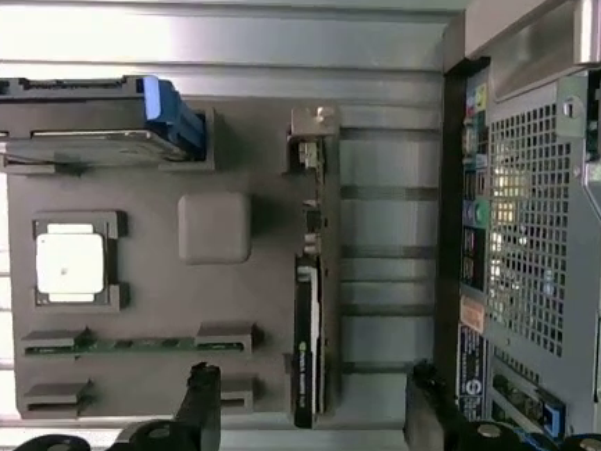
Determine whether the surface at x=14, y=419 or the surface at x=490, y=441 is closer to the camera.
The surface at x=490, y=441 is the nearer one.
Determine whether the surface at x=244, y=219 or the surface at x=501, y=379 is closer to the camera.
The surface at x=244, y=219 is the nearer one.
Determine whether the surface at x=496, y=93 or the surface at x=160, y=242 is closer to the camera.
The surface at x=496, y=93 is the nearer one.
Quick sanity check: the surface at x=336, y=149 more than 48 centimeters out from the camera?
no
